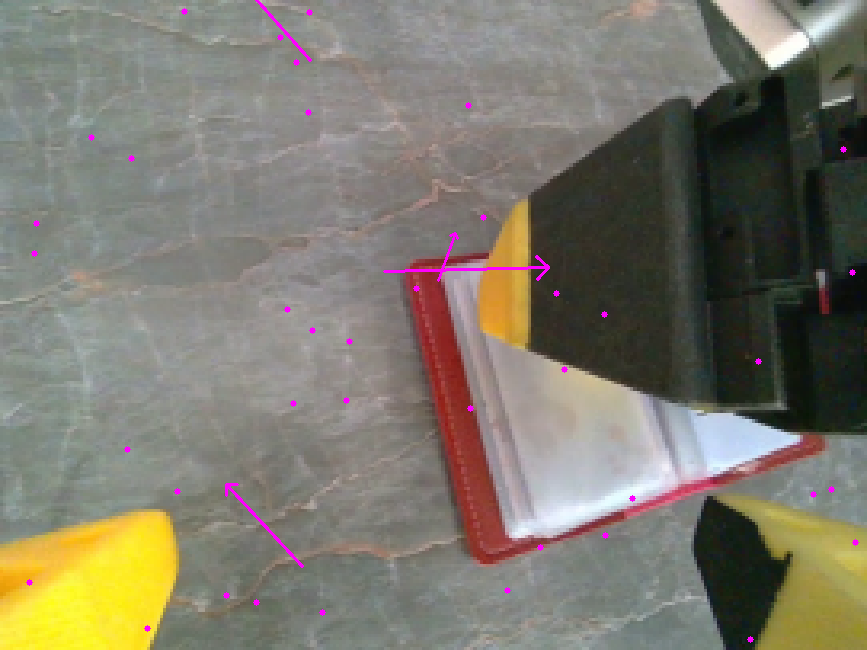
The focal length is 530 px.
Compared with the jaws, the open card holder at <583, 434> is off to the right.
